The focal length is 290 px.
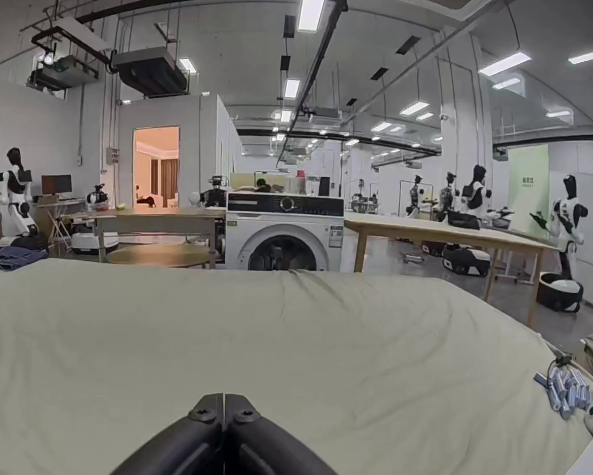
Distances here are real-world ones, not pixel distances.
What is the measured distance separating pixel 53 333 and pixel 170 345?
0.246 meters

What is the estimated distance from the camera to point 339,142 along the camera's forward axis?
785.5cm

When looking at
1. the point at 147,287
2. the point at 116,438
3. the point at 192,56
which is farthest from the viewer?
the point at 192,56

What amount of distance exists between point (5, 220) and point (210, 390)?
5.192m

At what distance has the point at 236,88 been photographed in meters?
7.892

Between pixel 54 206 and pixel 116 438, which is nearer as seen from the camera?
pixel 116 438

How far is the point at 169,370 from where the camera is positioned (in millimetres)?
369

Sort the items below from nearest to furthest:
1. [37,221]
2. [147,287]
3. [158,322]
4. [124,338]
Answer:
[124,338] → [158,322] → [147,287] → [37,221]

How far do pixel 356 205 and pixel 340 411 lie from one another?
305.08 inches

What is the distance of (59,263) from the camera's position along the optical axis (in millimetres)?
860

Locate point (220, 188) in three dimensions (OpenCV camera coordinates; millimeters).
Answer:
(-736, -503, 2783)

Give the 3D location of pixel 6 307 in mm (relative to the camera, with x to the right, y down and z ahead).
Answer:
(-679, 152, 423)

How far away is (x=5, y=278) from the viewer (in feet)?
1.917

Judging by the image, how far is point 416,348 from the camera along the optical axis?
52.0 centimetres

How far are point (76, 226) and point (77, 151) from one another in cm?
283.1

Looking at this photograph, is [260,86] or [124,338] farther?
[260,86]

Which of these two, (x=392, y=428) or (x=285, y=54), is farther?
(x=285, y=54)

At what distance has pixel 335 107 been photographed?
855.7 centimetres

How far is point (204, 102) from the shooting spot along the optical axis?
5833 mm

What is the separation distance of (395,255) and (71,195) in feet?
20.873

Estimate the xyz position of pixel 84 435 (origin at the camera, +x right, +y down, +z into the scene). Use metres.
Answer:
(-0.223, 0.220, 0.204)

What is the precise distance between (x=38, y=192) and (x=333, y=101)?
8277 mm

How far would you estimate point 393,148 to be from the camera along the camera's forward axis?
7.814m
